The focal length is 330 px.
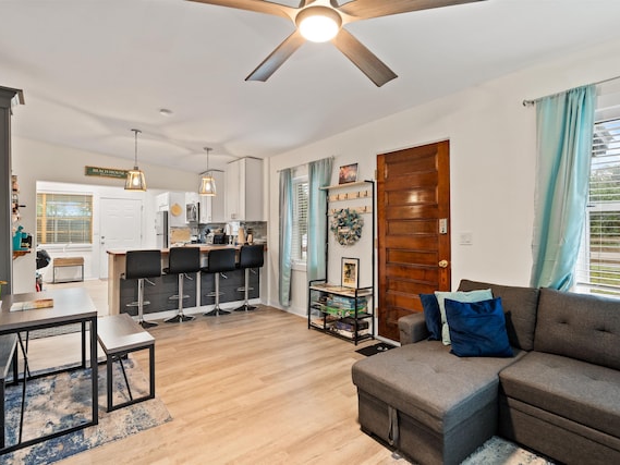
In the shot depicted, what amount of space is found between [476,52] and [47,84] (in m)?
4.02

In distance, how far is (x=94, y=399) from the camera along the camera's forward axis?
2.25m

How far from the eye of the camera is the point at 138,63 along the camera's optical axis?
2.87m

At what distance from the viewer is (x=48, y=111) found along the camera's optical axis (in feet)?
14.1

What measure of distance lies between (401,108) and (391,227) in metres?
1.27

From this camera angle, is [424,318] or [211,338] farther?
[211,338]

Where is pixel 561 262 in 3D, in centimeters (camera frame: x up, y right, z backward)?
(-22, 182, -234)

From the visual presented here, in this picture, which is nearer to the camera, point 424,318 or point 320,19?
point 320,19

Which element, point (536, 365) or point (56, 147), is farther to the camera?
point (56, 147)

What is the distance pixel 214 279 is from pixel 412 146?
3684 millimetres

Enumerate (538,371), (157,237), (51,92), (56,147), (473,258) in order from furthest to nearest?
(157,237) → (56,147) → (51,92) → (473,258) → (538,371)

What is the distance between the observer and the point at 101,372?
3.16 meters

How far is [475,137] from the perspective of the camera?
9.68 ft

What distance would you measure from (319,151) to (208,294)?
2834 mm

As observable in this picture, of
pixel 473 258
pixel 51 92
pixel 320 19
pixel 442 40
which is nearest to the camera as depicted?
pixel 320 19

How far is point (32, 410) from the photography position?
250cm

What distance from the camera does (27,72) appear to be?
325cm

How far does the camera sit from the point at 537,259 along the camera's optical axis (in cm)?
249

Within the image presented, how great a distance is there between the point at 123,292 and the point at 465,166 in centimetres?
456

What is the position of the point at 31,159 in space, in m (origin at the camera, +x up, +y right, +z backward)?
(1.18, -4.49, -5.61)

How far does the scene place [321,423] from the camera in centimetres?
227

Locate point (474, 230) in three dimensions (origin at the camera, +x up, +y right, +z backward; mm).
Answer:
(18, 1489, -2953)

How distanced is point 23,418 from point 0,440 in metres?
0.39
